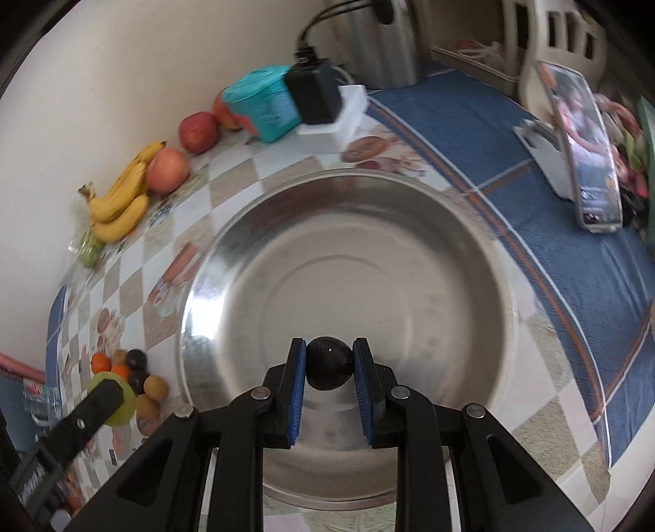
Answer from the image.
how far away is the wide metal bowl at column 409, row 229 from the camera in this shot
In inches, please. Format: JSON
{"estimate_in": 7.0}

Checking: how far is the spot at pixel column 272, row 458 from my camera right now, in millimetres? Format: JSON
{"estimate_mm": 139}

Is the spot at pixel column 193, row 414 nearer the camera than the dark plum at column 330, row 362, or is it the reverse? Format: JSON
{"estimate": "spot at pixel column 193, row 414"}

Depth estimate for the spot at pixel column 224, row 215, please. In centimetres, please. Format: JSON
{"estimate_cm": 25.8}

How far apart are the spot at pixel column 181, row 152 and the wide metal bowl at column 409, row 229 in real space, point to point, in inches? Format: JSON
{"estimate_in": 13.9}

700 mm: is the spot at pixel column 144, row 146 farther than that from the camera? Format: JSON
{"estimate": false}

